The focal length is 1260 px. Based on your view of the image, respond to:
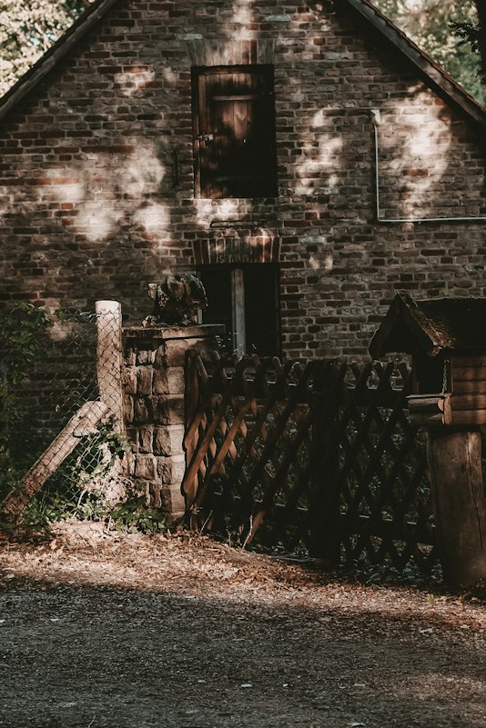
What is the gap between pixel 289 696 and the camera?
5975 millimetres

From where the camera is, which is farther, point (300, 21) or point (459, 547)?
point (300, 21)

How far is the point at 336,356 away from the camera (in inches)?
678

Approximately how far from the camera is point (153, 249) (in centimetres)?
1700

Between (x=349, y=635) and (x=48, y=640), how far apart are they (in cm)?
176

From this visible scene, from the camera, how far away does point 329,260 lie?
17276mm

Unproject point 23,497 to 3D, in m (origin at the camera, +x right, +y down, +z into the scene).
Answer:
(-1.92, 1.16, 11.03)

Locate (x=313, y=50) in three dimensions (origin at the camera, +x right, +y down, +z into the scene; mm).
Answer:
(980, -4351, 17204)

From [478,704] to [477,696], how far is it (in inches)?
6.3

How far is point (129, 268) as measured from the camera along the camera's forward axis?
55.5ft

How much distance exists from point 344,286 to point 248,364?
729cm

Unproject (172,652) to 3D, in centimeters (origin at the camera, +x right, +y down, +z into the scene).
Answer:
(-39, 159, 709)

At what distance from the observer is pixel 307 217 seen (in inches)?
678

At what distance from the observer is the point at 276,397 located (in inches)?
386

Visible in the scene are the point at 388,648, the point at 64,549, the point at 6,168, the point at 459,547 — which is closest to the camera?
the point at 388,648

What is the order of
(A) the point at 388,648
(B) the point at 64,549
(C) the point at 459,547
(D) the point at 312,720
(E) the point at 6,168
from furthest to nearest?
(E) the point at 6,168 → (B) the point at 64,549 → (C) the point at 459,547 → (A) the point at 388,648 → (D) the point at 312,720

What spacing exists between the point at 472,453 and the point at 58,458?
13.7ft

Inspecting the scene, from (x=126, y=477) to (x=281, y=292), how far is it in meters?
6.40

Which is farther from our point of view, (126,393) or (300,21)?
(300,21)

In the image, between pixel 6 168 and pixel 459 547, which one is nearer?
pixel 459 547

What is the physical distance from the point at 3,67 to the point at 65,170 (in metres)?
15.3

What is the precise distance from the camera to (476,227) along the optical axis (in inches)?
692

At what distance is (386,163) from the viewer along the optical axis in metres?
17.4
